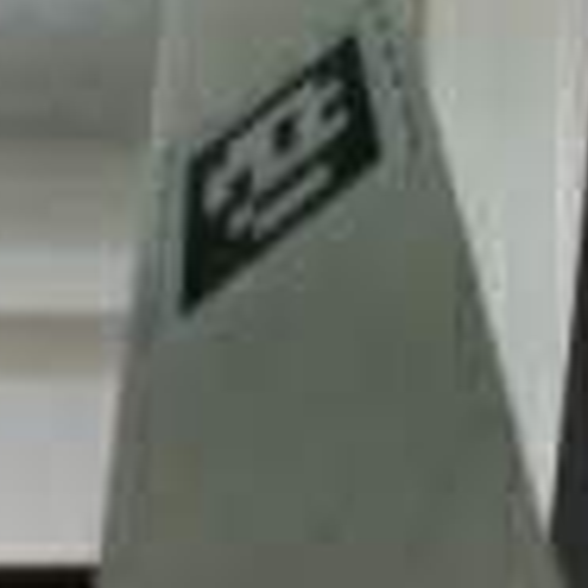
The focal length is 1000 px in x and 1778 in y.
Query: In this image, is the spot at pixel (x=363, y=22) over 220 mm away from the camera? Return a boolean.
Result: false
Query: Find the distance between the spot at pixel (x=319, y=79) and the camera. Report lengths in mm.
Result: The camera sees the spot at pixel (x=319, y=79) at a depth of 103 mm.
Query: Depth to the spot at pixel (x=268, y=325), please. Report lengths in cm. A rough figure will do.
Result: Measured from the camera, the spot at pixel (x=268, y=325) is 8 cm away.
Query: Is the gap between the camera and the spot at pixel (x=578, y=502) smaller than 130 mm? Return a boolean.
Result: false
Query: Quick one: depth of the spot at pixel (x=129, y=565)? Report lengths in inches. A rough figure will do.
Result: In camera coordinates, the spot at pixel (x=129, y=565) has a depth of 3 in.
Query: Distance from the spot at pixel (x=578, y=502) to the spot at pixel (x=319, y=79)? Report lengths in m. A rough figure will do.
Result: The vector from the spot at pixel (x=319, y=79) to the spot at pixel (x=578, y=502) has a length of 0.13 m.
